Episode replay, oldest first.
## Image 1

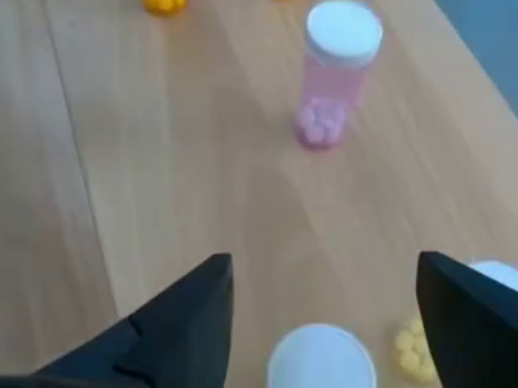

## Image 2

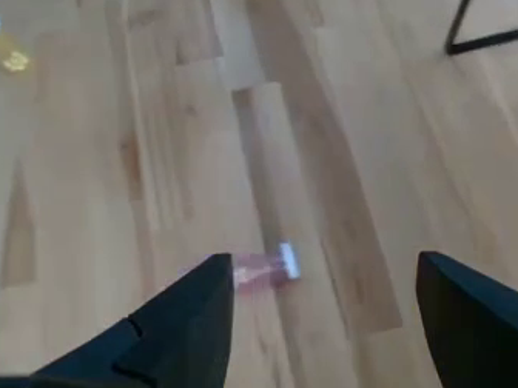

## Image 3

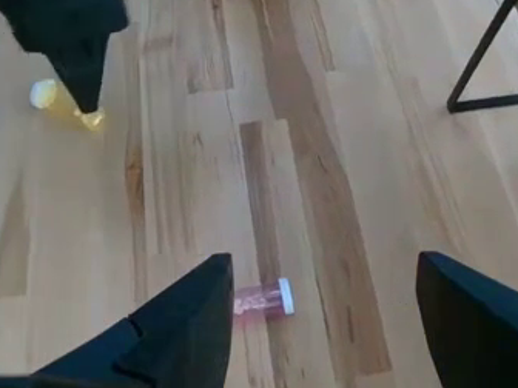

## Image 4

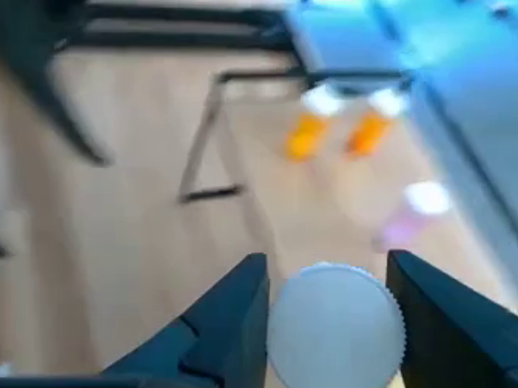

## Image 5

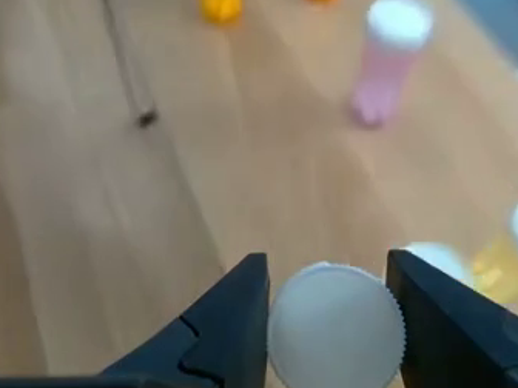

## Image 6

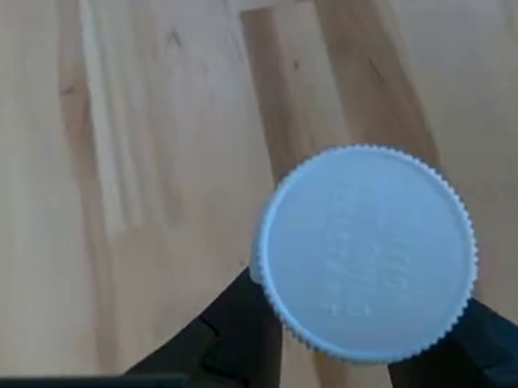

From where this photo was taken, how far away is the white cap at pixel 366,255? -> That's 6 centimeters.
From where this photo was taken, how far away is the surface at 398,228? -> The depth is 6 centimeters.
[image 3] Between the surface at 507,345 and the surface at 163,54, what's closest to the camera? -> Looks like the surface at 507,345.
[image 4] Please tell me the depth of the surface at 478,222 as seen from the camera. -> It's 188 centimeters away.
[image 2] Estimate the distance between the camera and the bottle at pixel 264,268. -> 38 centimeters.
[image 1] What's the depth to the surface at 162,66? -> Roughly 23 centimeters from the viewpoint.
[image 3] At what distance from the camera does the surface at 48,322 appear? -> That's 39 centimeters.
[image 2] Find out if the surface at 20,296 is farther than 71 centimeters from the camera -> no
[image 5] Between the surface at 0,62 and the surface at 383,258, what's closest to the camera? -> Pretty sure it's the surface at 383,258.
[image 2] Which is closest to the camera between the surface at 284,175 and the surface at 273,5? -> Looks like the surface at 284,175.
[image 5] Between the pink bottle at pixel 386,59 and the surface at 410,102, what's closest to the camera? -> Pretty sure it's the pink bottle at pixel 386,59.
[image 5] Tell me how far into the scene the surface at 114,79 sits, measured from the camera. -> Looks like 45 centimeters.
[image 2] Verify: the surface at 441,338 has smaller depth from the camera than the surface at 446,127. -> yes
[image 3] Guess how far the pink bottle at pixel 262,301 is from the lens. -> I'd estimate 38 centimeters.
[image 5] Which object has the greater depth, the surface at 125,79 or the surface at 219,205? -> Probably the surface at 125,79.
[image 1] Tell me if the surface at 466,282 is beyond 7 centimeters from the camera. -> yes
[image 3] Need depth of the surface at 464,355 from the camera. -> It's roughly 8 centimeters from the lens.
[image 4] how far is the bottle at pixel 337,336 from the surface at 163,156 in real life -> 50 centimeters
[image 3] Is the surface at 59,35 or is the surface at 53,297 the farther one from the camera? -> The surface at 53,297, by depth.
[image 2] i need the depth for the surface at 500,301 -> The depth is 8 centimeters.
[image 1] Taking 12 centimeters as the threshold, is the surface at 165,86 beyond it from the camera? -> yes
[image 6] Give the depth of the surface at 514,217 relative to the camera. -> I'd say 25 centimeters.
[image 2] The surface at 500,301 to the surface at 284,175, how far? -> 34 centimeters or so.
